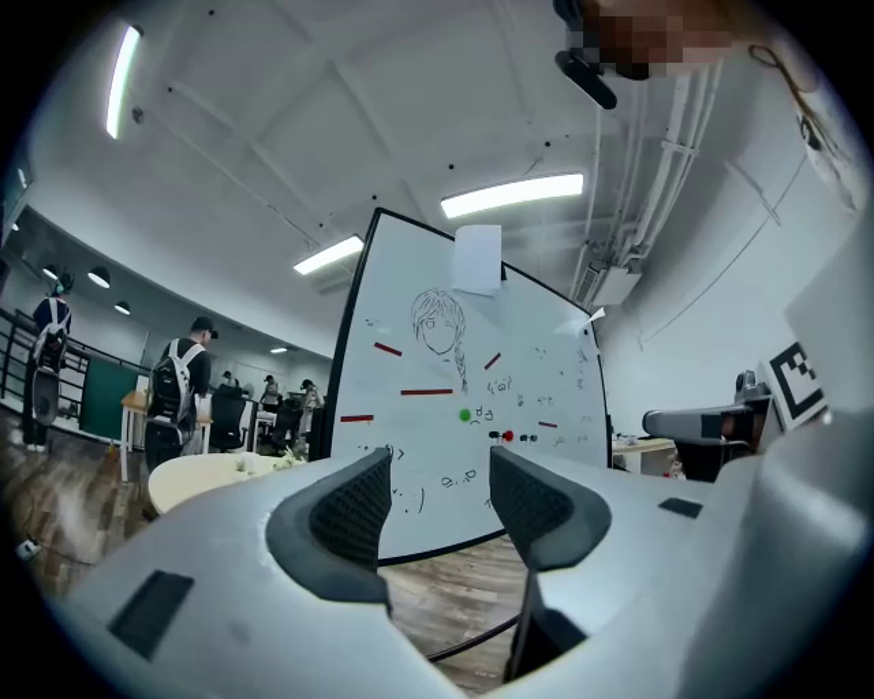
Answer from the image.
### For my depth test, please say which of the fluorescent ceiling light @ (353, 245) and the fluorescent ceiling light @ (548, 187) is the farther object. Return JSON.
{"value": "fluorescent ceiling light @ (353, 245)"}

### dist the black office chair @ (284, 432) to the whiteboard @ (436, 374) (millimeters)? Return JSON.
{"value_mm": 3580}

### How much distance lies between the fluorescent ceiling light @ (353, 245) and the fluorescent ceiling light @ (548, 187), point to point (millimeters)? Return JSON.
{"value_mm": 1985}

